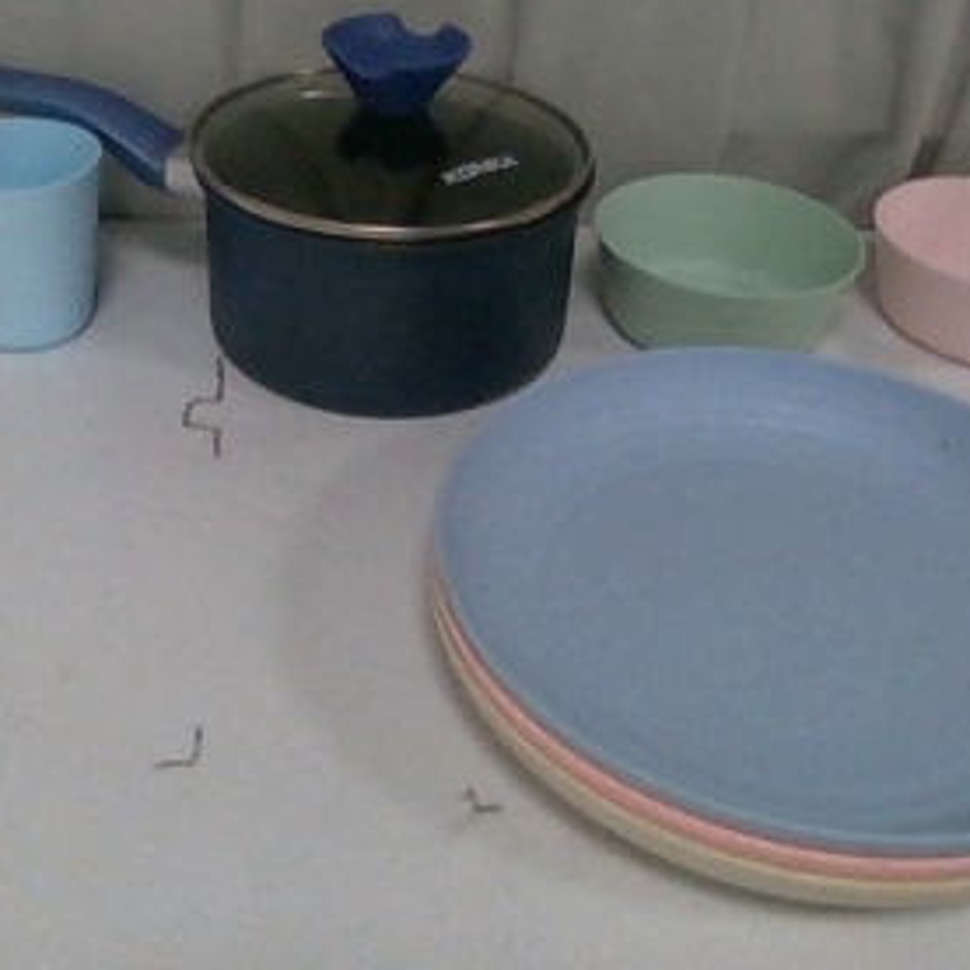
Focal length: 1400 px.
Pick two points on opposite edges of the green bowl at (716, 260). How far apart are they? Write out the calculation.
True span ≈ 11.2 cm
Opposite edges: (602, 258), (861, 265)
Span in the image = sqrt((861 - 602)^2 + (265 - 258)^2) = 259 px
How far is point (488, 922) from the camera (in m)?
0.374
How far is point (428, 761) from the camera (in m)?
0.420
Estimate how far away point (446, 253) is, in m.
0.529
